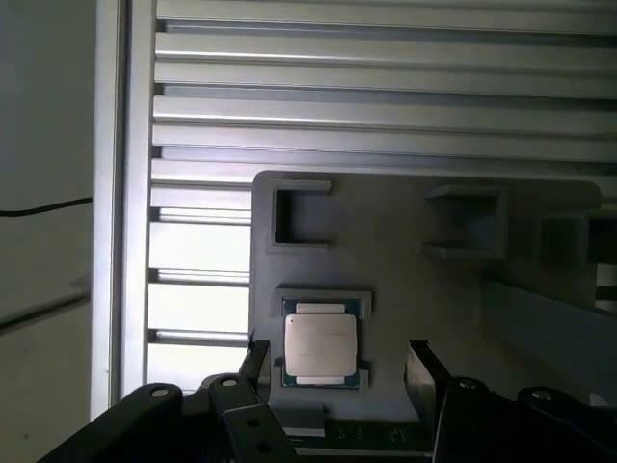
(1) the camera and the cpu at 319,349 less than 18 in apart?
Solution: yes
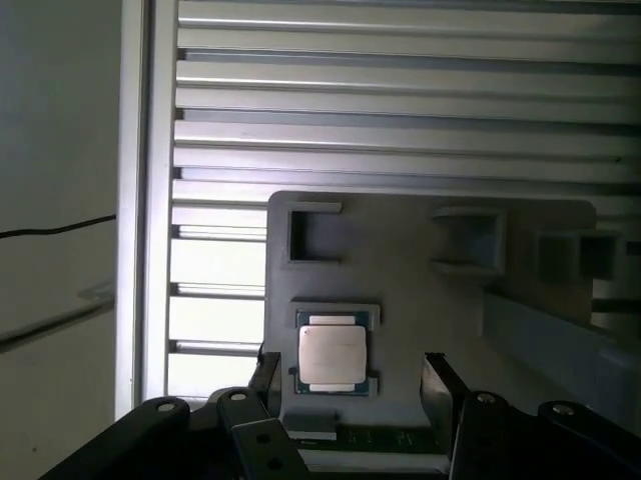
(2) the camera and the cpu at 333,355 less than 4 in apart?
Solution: no
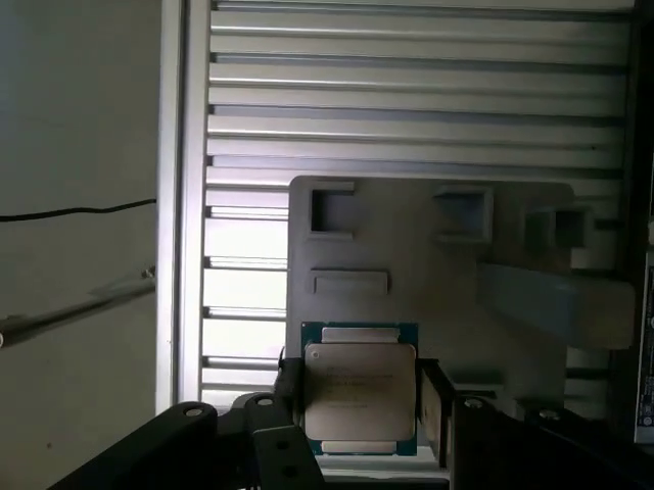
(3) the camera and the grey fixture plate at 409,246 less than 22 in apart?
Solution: yes
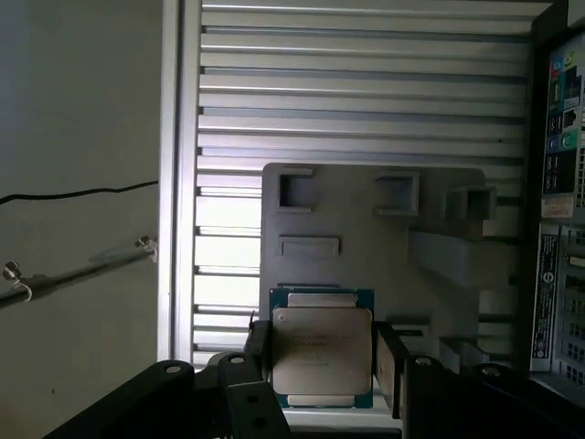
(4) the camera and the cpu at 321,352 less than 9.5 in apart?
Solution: yes
